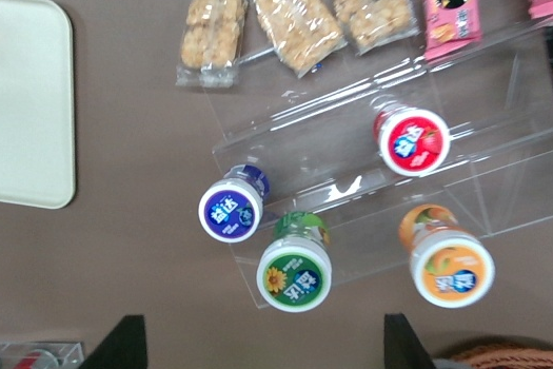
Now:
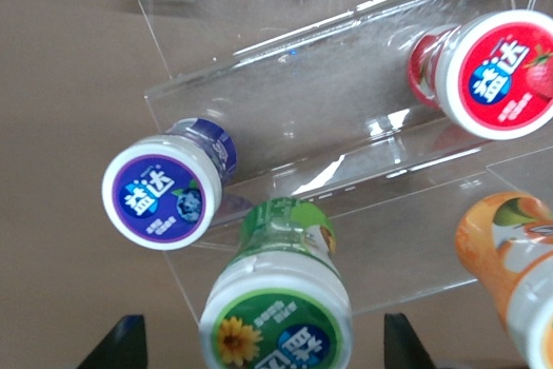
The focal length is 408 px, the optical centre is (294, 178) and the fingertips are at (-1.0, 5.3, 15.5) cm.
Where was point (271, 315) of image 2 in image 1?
[290, 266]
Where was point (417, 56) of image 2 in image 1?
[376, 125]
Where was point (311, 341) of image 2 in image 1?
[310, 278]
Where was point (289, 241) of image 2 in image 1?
[300, 233]
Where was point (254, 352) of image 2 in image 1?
[283, 284]
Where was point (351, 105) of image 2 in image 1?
[339, 154]
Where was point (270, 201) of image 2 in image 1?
[290, 214]
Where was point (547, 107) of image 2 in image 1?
[436, 158]
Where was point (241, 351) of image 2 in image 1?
[277, 284]
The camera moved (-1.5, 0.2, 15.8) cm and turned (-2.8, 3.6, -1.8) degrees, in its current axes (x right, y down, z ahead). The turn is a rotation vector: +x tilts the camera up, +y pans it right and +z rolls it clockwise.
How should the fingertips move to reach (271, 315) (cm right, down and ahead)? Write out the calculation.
Same point in image 1: (290, 266)
Lens distortion: small
Corrected for the turn = (290, 266) rotated by (2.8, -3.6, 1.8) degrees = (262, 245)
Shift in y = 245 - 315 = -70 px
Pixels from centre = 245 - 178 = 67 px
Depth = (focal length * move down - pixels from centre * move ahead) / shift = (408 * 0.2 - 67 * 15.8) / (-70) = (81.6 - 1058.6) / (-70) = -977 / (-70) = 14.0 cm
Right of the camera = (x - centre x) * depth / focal length = (271 - 294) * 14.0 / 408 = -0.8 cm
Down from the camera = (y - centre y) * depth / focal length = (315 - 178) * 14.0 / 408 = 4.7 cm
Offset = (right, down, depth) - fingertips = (-0.8, 4.7, 14.0) - (-1.0, 5.3, 15.5) = (0.2, -0.6, -1.5) cm
Would the fingertips close on that exact spot? yes
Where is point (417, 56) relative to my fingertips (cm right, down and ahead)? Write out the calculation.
Same point in image 1: (376, 125)
Lens distortion: small
Corrected for the turn = (376, 125) rotated by (2.8, -3.6, 1.8) degrees = (352, 107)
Shift in x = 352 - 417 = -65 px
Pixels from centre = 352 - 294 = 58 px
Depth = (focal length * move right - pixels from centre * move ahead) / shift = (408 * (-1.5) - 58 * 15.8) / (-65) = (-612 - 916.4) / (-65) = -1528.4 / (-65) = 23.5 cm
Right of the camera = (x - centre x) * depth / focal length = (417 - 294) * 23.5 / 408 = 7.1 cm
Down from the camera = (y - centre y) * depth / focal length = (56 - 178) * 23.5 / 408 = -7.0 cm
Offset = (right, down, depth) - fingertips = (7.1, -7.0, 23.5) - (-1.0, 5.3, 15.5) = (8.1, -12.3, 8.0) cm
Would the fingertips close on that exact spot? no
